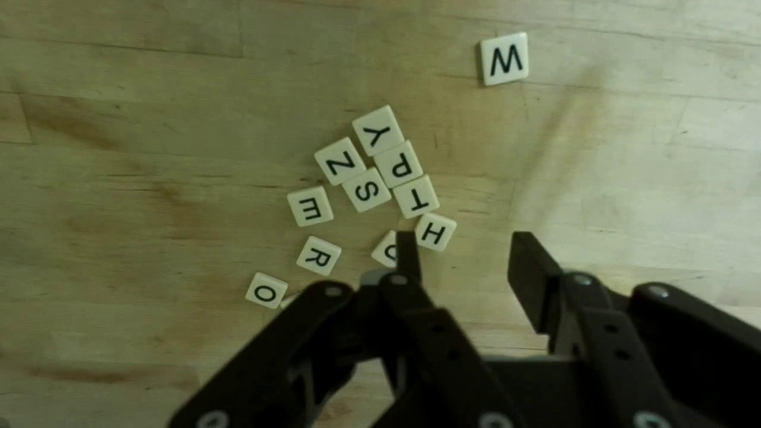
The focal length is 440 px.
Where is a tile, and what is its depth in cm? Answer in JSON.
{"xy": [310, 208], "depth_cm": 21.6}
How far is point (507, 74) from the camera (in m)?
0.187
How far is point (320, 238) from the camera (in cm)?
22.9
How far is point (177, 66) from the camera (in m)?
0.187
